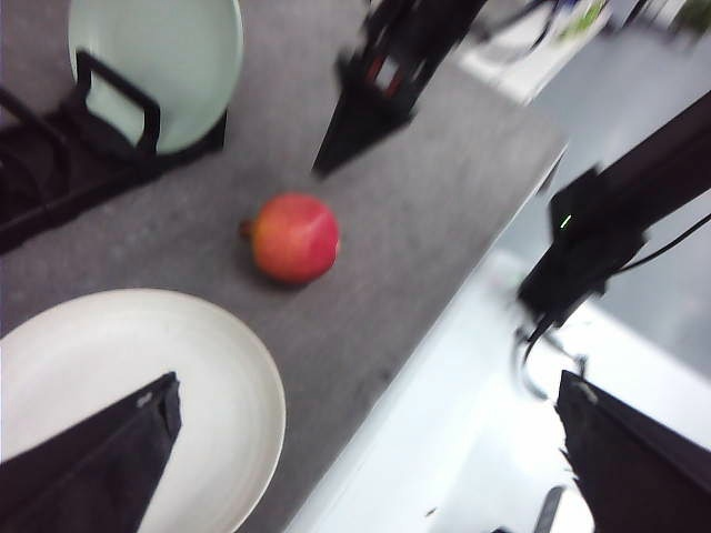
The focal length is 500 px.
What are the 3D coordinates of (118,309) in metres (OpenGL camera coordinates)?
(-0.193, -0.034, -0.389)

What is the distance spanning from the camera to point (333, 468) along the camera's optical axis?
0.378 meters

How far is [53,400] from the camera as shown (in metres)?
0.344

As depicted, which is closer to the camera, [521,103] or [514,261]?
[514,261]

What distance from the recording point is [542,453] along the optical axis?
436 millimetres

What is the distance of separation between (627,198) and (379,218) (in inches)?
10.08

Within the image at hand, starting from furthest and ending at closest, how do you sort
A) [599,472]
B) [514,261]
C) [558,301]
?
[514,261], [558,301], [599,472]

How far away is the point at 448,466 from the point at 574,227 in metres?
0.233

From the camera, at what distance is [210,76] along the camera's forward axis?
0.479m

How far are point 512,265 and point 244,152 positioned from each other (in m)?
0.335

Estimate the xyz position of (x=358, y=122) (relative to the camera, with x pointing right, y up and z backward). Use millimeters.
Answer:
(-9, 114, -403)

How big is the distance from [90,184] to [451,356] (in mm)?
361

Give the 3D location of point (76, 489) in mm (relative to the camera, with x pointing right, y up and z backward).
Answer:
(-46, -35, -80)

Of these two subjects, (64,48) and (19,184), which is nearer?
(19,184)

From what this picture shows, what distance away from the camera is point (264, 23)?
78.8 cm

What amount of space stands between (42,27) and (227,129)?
0.265 metres

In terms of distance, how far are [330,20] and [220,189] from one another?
0.484 m

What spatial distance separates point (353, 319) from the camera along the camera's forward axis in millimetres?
470

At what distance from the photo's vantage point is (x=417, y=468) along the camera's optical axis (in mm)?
395

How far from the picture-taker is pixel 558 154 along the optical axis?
2.629 feet

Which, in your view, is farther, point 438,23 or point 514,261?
point 514,261

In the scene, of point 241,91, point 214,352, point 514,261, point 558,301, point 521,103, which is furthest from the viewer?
point 521,103

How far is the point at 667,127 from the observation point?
0.395 metres
